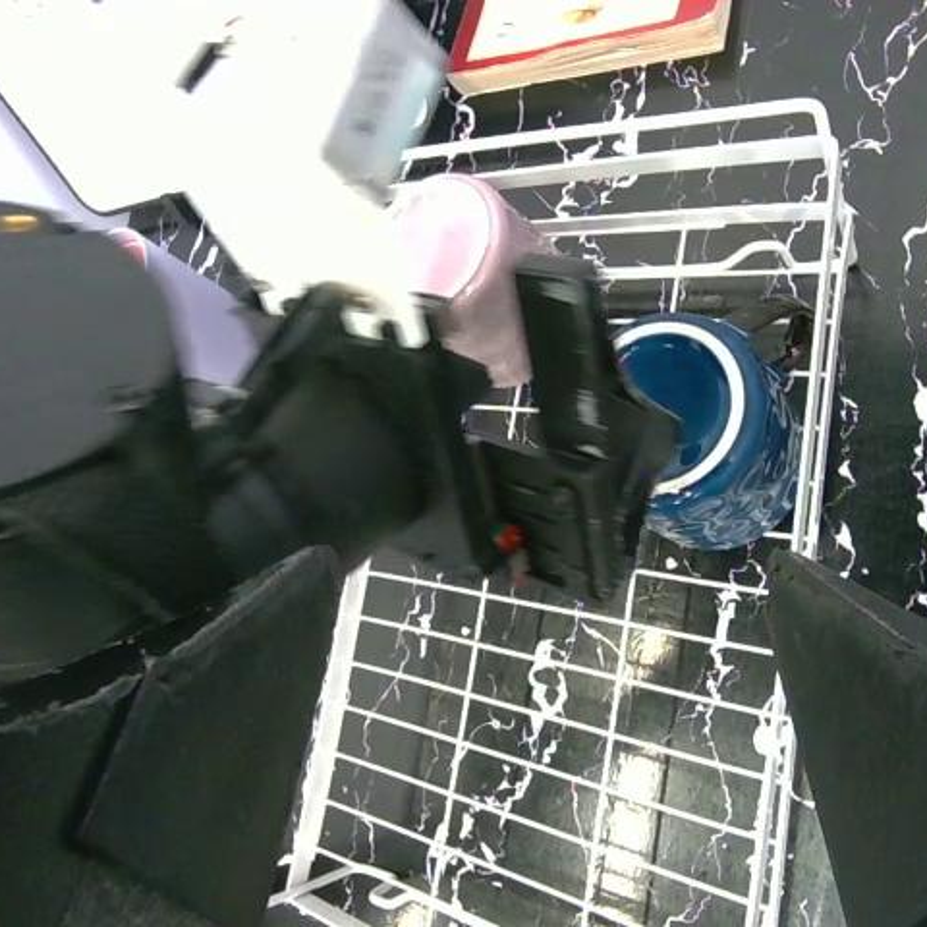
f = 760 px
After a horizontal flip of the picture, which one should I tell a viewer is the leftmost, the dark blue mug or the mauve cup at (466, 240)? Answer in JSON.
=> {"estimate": "the dark blue mug"}
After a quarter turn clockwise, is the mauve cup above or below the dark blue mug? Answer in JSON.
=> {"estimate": "above"}
